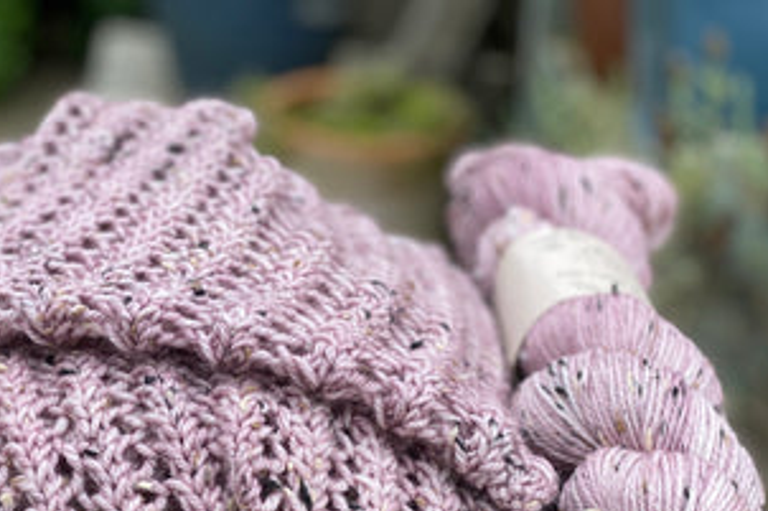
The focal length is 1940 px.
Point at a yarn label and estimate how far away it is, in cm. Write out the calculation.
Location: (553, 278)
Endpoints: (497, 303), (614, 250)
Span in the image = sqrt((614 - 497)**2 + (303 - 250)**2) = 128 px
Physical span ~ 5.5 cm
Depth = focal length * physical span / span in the image = 1940 * 5.5 / 128 = 83.4 cm
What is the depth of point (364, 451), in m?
0.744
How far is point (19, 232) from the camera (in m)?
0.787
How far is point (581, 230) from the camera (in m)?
0.864
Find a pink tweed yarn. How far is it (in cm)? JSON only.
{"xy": [629, 420], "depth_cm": 75.6}
